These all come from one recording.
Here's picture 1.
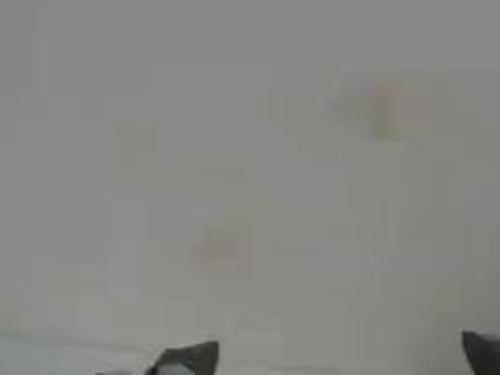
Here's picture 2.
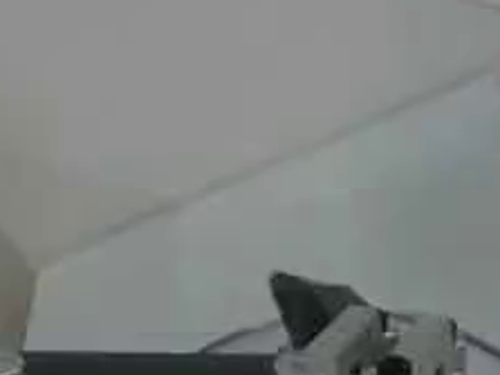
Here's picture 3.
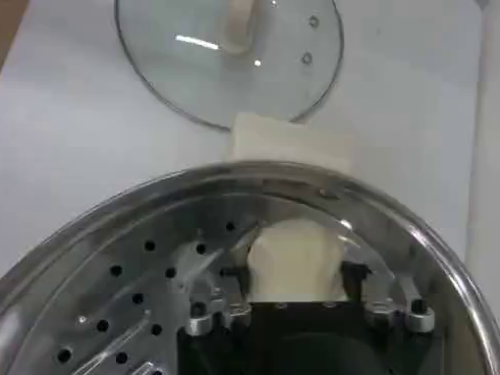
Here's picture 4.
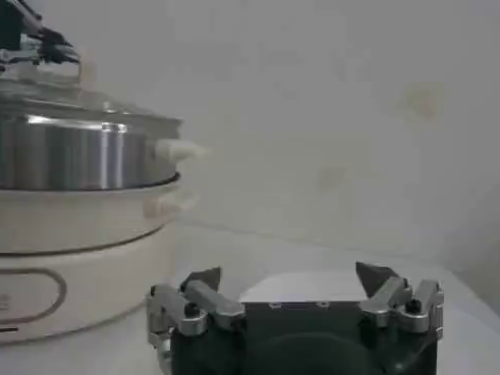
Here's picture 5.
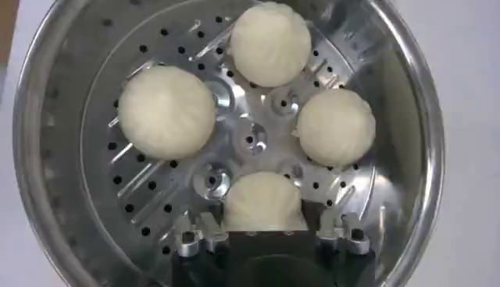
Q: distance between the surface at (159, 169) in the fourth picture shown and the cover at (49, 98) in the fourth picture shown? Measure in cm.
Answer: Approximately 12.2 cm
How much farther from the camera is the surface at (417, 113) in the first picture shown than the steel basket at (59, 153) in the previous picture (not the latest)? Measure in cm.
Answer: 38.6 cm
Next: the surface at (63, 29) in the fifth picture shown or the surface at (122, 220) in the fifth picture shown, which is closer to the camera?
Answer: The surface at (63, 29) in the fifth picture shown
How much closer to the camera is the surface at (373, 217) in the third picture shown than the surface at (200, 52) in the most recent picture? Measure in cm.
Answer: 5.0 cm
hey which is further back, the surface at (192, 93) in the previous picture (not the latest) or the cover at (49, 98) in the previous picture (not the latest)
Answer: The surface at (192, 93) in the previous picture (not the latest)
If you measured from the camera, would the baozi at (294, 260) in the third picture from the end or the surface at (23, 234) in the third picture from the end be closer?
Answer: The baozi at (294, 260) in the third picture from the end
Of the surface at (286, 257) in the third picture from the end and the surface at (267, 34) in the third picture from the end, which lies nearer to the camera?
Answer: The surface at (286, 257) in the third picture from the end
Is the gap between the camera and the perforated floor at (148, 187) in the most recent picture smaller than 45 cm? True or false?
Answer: True
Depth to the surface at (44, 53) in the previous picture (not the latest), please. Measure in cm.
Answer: Approximately 36.1 cm
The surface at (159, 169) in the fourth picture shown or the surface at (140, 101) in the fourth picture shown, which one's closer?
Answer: The surface at (159, 169) in the fourth picture shown
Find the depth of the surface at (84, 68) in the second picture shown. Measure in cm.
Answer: Approximately 68.2 cm
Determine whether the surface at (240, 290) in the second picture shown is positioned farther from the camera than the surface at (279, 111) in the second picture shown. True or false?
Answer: False
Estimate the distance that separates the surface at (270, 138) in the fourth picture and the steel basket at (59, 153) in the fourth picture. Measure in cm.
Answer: Approximately 43.8 cm
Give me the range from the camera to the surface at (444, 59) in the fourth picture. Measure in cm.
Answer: Approximately 59.8 cm
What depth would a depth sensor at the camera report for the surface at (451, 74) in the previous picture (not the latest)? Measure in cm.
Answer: Approximately 60.0 cm
